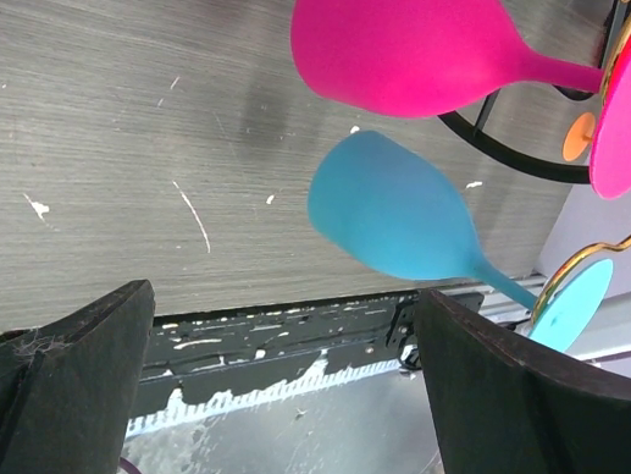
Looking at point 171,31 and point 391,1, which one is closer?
point 391,1

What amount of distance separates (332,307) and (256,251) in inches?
5.83

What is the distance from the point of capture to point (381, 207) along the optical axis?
0.302 metres

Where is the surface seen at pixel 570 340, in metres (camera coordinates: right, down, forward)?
(0.142, 0.058, 0.273)

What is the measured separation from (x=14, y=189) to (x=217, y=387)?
29.1 cm

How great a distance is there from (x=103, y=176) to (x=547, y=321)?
0.295 meters

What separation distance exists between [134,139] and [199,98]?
0.188 feet

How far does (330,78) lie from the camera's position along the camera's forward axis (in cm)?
25.6

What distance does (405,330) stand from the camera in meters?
0.668

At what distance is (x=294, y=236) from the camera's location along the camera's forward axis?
474 millimetres

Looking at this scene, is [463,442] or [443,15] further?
[443,15]

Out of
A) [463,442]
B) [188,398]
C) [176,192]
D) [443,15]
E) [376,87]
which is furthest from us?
[188,398]

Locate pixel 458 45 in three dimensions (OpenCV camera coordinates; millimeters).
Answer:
(63, -84, 212)

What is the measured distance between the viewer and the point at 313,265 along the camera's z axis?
50.9 cm

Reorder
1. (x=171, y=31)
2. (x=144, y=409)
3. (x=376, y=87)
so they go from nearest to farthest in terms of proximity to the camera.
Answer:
(x=376, y=87) → (x=171, y=31) → (x=144, y=409)

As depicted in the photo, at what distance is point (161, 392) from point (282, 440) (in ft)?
0.725

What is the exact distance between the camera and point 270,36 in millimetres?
366

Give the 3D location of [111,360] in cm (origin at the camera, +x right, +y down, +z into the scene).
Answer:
(-4.9, 3.0, 11.2)

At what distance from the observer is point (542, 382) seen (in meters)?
0.077

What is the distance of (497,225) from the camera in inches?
27.80

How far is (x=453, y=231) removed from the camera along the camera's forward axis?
0.304 m

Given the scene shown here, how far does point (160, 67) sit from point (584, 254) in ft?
0.930

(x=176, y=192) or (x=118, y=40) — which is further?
(x=176, y=192)
